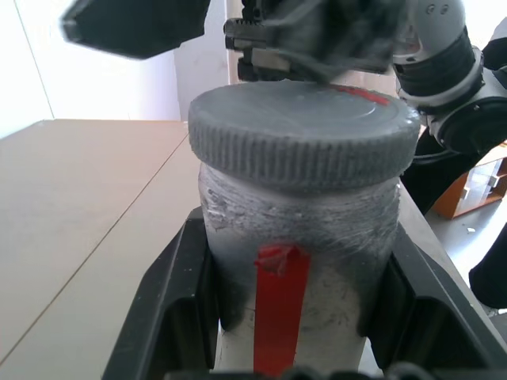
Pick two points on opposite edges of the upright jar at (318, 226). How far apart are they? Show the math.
Physical size ~ 3.9 cm
Opposite edges: (206, 231), (396, 223)
Apparent size = sqrt((396 - 206)**2 + (231 - 223)**2) = 190 px
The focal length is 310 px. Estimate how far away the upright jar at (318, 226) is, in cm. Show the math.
Depth = focal length * physical size / apparent size = 310 * 3.9 / 190 = 6.4 cm
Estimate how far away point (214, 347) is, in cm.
7.0
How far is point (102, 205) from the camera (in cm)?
42.0
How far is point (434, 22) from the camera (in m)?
0.199
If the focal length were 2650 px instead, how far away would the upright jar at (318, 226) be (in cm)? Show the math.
Depth = focal length * physical size / apparent size = 2650 * 3.9 / 190 = 54.4 cm
